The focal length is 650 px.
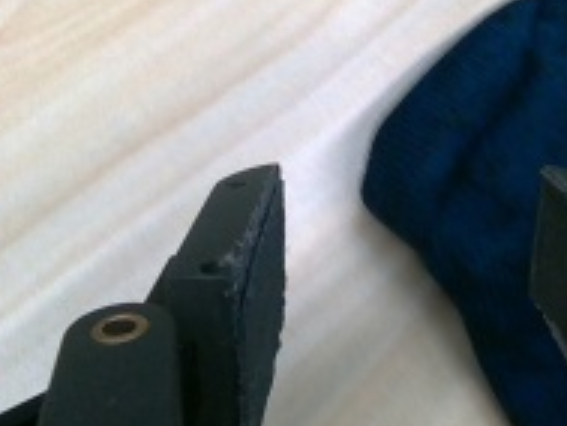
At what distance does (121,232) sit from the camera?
162 mm

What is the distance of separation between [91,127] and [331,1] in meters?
0.076

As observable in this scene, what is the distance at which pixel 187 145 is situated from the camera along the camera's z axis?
0.559ft

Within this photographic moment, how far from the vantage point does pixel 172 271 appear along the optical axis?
76 mm

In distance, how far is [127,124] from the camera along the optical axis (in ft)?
0.567

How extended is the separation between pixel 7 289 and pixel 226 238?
94 mm

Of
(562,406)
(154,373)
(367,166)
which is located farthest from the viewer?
(367,166)

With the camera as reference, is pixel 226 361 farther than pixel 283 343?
No

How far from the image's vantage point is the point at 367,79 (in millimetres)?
178

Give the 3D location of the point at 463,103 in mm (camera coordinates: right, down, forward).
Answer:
(46, -28, 160)

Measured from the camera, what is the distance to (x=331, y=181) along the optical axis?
16.6 centimetres

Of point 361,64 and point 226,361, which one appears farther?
point 361,64

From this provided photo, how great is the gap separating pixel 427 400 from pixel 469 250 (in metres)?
0.035

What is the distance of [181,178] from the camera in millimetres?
167

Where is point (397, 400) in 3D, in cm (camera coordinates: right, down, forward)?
(2.6, 4.2, 14.6)

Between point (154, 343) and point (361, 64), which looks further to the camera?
point (361, 64)

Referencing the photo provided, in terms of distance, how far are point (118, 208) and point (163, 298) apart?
0.092 meters

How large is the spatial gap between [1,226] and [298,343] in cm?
7.6

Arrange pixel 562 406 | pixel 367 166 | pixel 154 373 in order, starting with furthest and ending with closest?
1. pixel 367 166
2. pixel 562 406
3. pixel 154 373

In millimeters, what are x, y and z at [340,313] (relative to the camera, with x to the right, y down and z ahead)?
(14, 23, 153)

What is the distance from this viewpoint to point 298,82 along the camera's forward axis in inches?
6.98

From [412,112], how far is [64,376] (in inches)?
4.63

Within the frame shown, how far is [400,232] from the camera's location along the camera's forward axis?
157 millimetres
